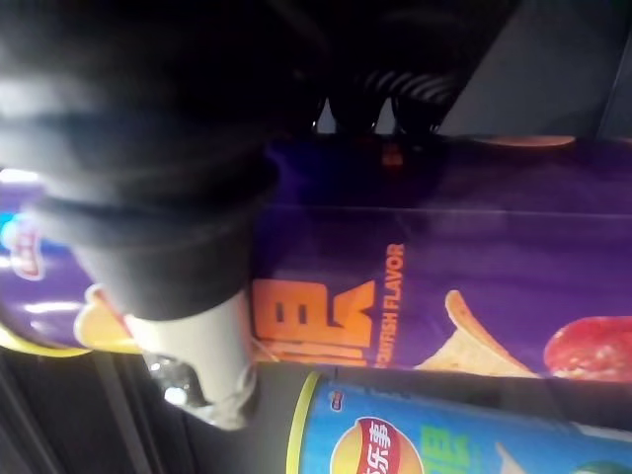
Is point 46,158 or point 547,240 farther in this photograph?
point 547,240

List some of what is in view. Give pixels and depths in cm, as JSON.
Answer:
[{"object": "purple cylindrical chips can", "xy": [444, 257], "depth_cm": 7.0}]

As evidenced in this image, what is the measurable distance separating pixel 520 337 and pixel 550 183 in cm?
3.8

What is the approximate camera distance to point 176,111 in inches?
1.66

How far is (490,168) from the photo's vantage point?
0.238 ft

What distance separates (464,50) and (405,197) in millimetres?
33

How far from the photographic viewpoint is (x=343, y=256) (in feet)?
0.229

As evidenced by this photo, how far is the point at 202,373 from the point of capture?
0.069 m

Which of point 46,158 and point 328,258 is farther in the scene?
point 328,258

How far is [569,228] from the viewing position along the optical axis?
0.067 m

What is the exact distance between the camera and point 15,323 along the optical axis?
0.085 metres

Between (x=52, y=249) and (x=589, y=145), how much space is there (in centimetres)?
14.2

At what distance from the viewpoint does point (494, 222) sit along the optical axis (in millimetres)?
68

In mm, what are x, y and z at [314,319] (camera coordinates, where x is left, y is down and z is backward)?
(-2, 18, -77)

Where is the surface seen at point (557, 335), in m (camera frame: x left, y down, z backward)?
(-0.062, 0.022, -0.074)

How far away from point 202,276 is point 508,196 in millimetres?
69

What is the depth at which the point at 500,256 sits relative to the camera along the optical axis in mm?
69
